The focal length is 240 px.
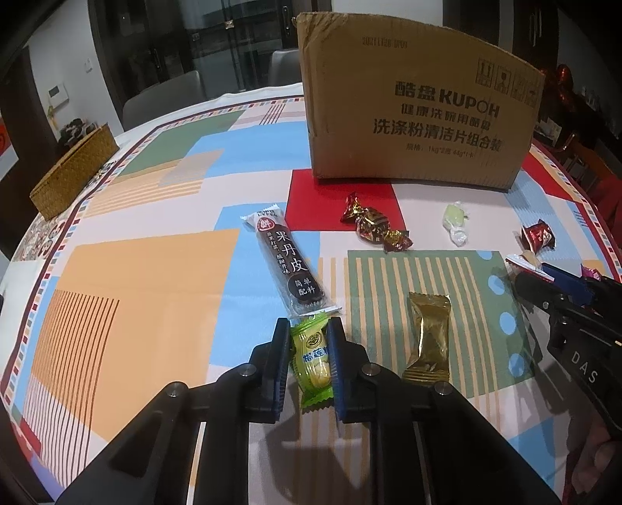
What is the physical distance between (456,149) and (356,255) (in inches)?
5.55

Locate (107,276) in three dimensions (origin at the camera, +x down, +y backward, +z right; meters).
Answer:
(0.012, -0.176, -0.199)

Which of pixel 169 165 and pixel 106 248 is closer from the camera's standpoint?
pixel 106 248

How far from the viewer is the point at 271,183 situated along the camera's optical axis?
224mm

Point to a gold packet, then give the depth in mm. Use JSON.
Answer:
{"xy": [427, 338], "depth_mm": 114}

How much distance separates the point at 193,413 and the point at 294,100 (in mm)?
522

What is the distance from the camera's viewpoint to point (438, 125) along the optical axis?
0.153 metres

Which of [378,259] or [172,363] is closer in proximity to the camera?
[172,363]

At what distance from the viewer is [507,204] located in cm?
18.8

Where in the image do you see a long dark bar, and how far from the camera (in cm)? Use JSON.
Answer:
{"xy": [289, 262], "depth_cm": 14.7}

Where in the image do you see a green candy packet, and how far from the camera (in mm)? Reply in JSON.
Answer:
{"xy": [312, 361], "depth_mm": 107}

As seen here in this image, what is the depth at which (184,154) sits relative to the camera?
30.4 centimetres

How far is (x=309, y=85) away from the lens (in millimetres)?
140

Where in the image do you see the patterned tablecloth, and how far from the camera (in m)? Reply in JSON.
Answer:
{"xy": [147, 295], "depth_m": 0.159}

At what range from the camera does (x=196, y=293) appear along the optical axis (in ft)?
0.515

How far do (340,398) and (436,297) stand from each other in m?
0.097

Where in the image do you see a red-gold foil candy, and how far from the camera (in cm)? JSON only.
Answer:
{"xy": [374, 227], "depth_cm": 15.8}

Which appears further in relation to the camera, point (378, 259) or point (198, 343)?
point (378, 259)

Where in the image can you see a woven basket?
(74, 171)

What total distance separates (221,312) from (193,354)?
0.034 meters

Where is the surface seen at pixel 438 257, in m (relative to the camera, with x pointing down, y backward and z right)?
(-0.005, -0.158, 0.096)

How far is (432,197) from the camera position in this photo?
0.646ft

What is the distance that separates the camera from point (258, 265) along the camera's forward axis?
0.166 meters
